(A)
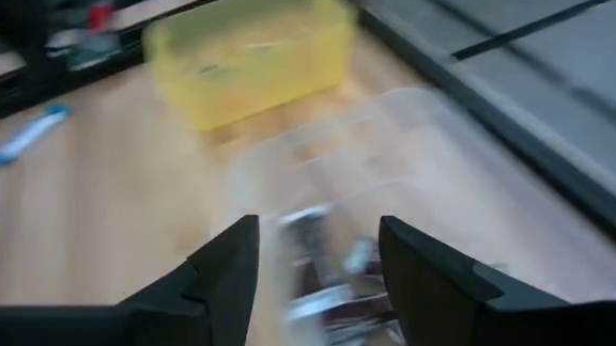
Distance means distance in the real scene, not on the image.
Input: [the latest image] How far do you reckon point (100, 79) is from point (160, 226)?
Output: Straight line: 26.7 centimetres.
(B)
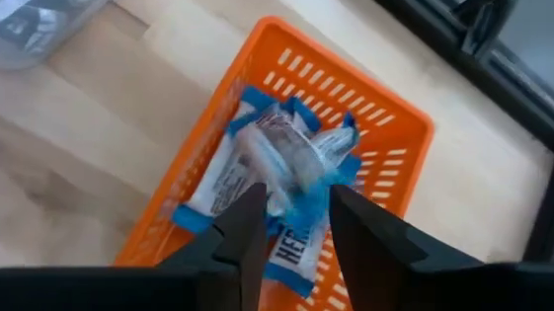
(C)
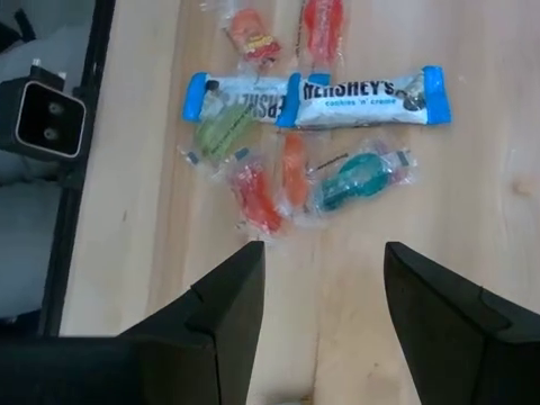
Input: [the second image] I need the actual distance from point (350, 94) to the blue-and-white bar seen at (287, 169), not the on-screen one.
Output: Just about 5.7 centimetres.
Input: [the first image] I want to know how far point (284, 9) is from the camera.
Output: Approximately 40.8 centimetres.
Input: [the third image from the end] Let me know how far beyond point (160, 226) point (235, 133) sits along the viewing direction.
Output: The gap is 5.5 centimetres.
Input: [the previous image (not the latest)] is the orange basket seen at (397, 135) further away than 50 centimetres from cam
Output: no
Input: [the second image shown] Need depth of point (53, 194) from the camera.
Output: Somewhere near 17.3 centimetres.
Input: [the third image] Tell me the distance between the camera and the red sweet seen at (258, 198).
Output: The camera is 20.1 centimetres from the red sweet seen at (258, 198).
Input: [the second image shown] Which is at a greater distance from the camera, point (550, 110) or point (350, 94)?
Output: Probably point (550, 110).
